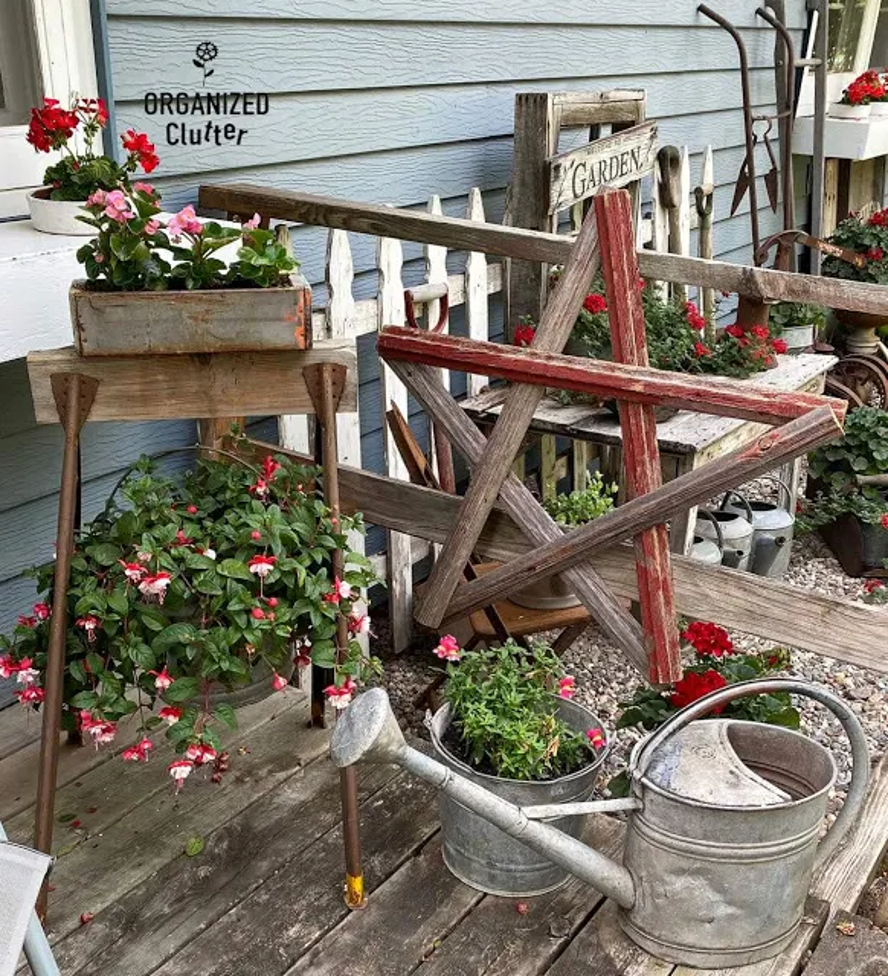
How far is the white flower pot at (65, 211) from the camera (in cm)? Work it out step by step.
Endpoints: (31, 224), (94, 229)
Real size ≈ 12.5 cm
Size in the image = √((94 - 31)² + (229 - 224)²) = 63 px
Focal length ≈ 1150 px
Distance from the camera = focal length × real size / size in the image = 1150 × 12.5 / 63 = 228.2 cm
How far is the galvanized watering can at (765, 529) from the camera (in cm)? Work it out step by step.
Endpoints: (761, 500), (761, 576)
Real size ≈ 29.9 cm
Size in the image = 576 - 500 = 76 px
Distance from the camera = focal length × real size / size in the image = 1150 × 29.9 / 76 = 452.4 cm
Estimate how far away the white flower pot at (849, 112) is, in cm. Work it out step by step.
Endpoints: (828, 111), (870, 112)
Real size ≈ 24.2 cm
Size in the image = √((870 - 828)² + (112 - 111)²) = 42 px
Distance from the camera = focal length × real size / size in the image = 1150 × 24.2 / 42 = 662.6 cm
